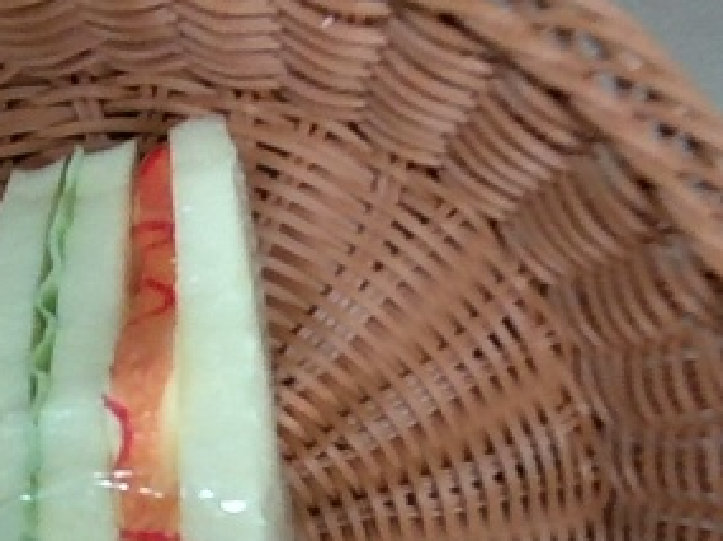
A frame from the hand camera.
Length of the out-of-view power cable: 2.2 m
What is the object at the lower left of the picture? A layered sandwich.
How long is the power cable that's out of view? The power cable is 2.2 m long.
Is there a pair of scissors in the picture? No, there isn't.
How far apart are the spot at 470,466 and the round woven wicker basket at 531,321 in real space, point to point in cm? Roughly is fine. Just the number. 3
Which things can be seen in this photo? A sandwich with orange and green fillings, a brown wicker basket, and a bit of grey surface are in view.
